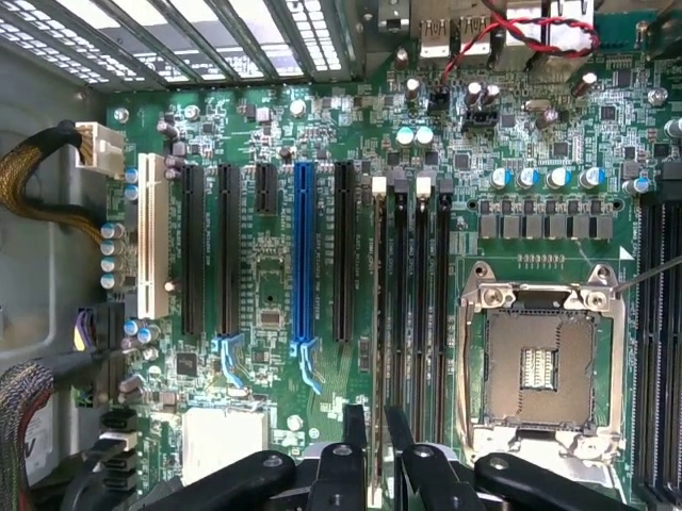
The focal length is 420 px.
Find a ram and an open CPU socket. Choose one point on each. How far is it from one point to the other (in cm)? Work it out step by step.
Ram: at (378, 318), depth ≈ 21.3 cm
Open CPU socket: at (538, 361), depth ≈ 20.3 cm
Gap across the image ≈ 8.0 cm
Depth gap = 21.3 - 20.3 = 1.0 cm
Total distance = sqrt(gap across the image^2 + depth gap^2) = sqrt(8.0^2 + 1.0^2) = 8.1 cm
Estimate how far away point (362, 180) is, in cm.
21.5
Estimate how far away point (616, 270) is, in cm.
19.8
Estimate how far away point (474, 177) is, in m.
0.207
